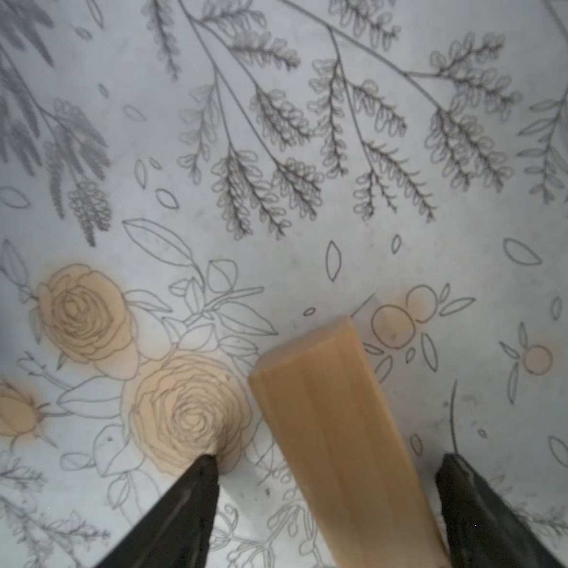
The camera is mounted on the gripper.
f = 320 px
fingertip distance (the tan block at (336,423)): 2.5 centimeters
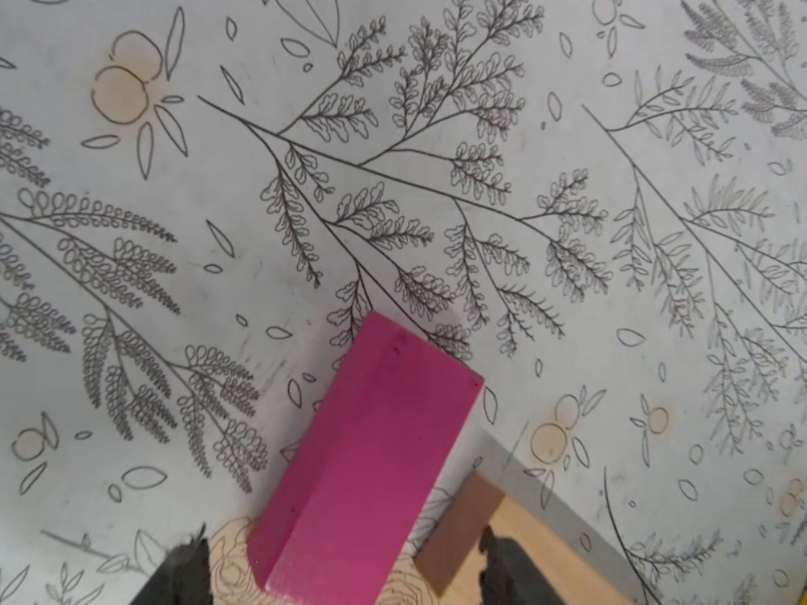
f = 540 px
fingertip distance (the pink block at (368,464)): 2.6 centimeters
